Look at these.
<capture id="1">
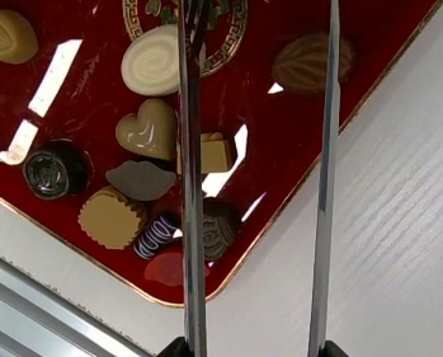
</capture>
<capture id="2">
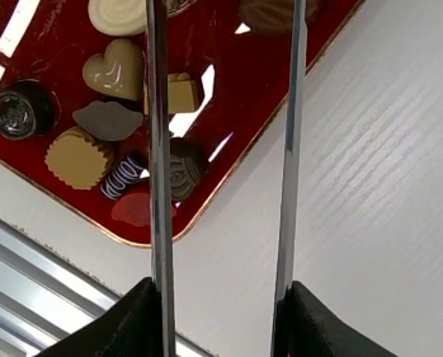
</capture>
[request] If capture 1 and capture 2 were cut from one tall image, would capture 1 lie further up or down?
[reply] up
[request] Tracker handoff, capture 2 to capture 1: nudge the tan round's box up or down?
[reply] down
